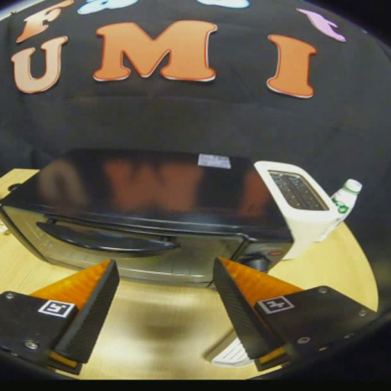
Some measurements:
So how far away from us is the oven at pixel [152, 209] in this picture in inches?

9.3 inches.

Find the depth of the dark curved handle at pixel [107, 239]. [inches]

7.9 inches.

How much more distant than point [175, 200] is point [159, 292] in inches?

2.5 inches.

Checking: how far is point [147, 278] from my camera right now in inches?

12.0 inches.

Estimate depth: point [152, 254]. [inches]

8.0 inches.

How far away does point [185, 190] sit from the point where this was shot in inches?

10.9 inches.

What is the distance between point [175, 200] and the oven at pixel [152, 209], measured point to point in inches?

1.3 inches.

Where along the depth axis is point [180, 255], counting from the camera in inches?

9.5 inches.

